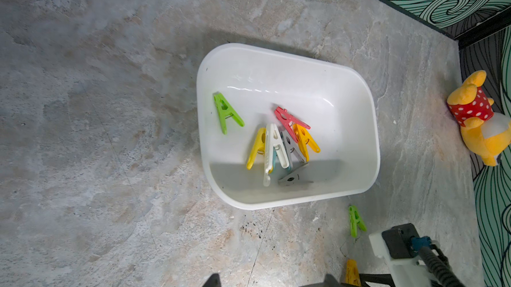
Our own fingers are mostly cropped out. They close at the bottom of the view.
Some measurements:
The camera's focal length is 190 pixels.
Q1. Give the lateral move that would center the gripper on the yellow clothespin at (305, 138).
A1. Right 5.1 centimetres.

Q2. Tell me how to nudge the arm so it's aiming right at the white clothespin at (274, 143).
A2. Right 0.4 centimetres / up 0.1 centimetres.

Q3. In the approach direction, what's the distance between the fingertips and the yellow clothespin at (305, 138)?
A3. 22.1 centimetres.

